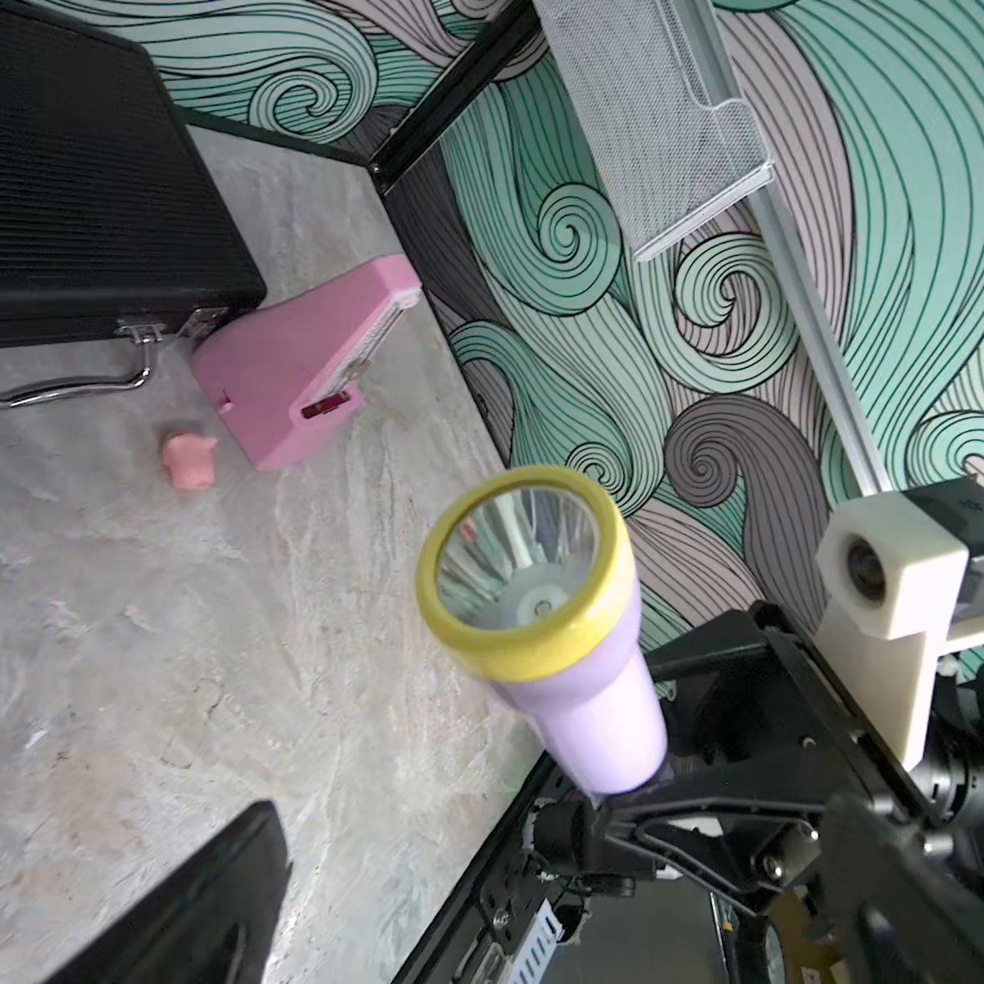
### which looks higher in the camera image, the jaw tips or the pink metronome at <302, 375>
the pink metronome at <302, 375>

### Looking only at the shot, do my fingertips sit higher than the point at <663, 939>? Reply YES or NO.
YES

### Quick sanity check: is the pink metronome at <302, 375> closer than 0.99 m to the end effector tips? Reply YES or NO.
YES

